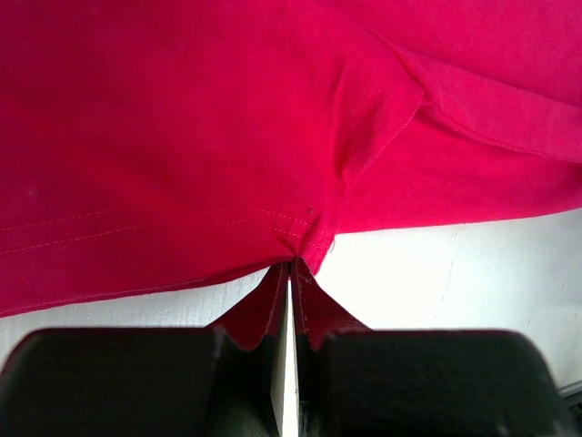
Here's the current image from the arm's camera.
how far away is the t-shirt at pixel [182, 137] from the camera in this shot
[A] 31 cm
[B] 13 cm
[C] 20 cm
[B]
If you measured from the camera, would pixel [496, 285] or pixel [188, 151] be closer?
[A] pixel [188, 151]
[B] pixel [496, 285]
[A]
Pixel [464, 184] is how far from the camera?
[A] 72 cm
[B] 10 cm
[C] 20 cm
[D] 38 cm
[C]
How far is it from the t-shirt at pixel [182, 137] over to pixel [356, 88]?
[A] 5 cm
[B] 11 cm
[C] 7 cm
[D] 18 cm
[C]
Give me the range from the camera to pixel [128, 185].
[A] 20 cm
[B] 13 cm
[B]
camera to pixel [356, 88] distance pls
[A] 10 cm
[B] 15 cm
[B]
